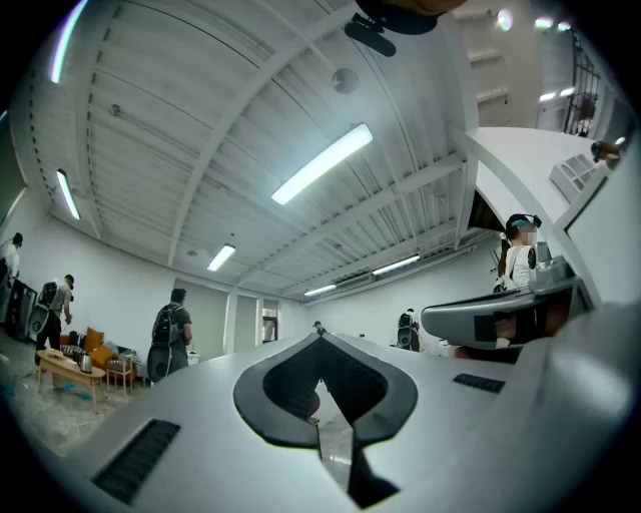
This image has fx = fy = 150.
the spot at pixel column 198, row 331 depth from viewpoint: 305.7 centimeters.
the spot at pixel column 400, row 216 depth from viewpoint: 247.9 centimeters.
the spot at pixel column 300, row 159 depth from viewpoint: 149.7 centimeters.
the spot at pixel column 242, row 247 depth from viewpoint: 287.5 centimeters.
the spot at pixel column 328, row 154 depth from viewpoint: 118.9 centimeters.
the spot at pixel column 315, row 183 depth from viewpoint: 180.8 centimeters.
